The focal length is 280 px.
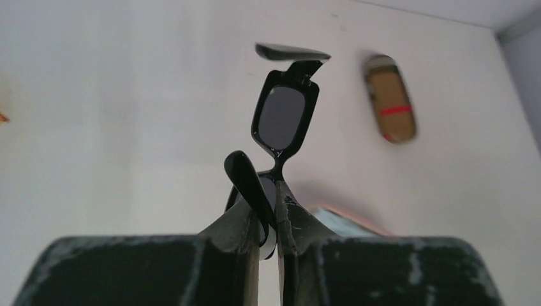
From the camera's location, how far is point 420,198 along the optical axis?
447 millimetres

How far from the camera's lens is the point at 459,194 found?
0.483m

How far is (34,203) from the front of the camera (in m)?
0.269

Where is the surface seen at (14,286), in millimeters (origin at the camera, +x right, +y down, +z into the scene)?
(-235, 119, 248)

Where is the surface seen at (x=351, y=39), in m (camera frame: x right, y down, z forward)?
(0.141, -0.207, 0.490)

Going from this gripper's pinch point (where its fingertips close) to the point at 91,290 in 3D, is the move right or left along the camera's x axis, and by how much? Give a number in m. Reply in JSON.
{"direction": "left", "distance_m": 0.018}

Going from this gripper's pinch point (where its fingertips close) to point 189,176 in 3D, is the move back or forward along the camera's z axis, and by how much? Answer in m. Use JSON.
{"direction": "forward", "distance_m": 0.179}

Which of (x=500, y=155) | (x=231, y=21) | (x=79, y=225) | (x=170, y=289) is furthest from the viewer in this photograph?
(x=500, y=155)

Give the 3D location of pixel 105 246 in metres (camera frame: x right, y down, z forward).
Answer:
(-0.020, 0.011, 0.033)

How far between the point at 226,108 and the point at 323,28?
239 mm

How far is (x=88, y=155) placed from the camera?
0.975ft

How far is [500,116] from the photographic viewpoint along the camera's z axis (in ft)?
1.947

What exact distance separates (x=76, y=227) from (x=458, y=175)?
57.9 cm

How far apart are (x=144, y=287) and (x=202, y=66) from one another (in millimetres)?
377

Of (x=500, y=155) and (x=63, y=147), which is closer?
(x=63, y=147)

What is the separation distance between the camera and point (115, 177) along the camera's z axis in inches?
11.83

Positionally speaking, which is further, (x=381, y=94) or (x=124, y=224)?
(x=381, y=94)

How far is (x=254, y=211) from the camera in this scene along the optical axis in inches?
3.90

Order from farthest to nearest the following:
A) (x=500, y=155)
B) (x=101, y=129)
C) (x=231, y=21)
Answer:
(x=500, y=155) → (x=231, y=21) → (x=101, y=129)

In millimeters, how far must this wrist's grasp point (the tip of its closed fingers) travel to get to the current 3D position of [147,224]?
210

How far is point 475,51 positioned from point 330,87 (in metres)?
0.435

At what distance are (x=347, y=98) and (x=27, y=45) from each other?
0.422 meters

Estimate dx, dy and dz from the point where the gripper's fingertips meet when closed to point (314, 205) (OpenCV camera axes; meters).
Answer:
(0.060, 0.051, 0.228)

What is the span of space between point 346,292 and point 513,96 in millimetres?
832

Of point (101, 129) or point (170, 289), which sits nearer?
point (170, 289)

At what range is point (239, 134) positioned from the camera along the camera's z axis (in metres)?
0.366

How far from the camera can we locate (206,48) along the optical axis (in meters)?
0.383
